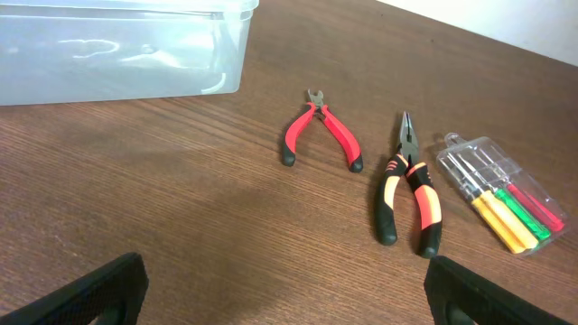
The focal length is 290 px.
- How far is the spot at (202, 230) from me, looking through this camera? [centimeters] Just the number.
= 21.5
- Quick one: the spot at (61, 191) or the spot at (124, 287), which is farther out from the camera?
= spot at (61, 191)
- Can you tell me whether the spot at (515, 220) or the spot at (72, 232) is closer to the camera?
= spot at (72, 232)
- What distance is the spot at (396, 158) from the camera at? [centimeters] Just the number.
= 27.5
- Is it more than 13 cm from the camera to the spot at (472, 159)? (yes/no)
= yes
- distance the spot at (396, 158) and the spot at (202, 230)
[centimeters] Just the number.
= 18.4
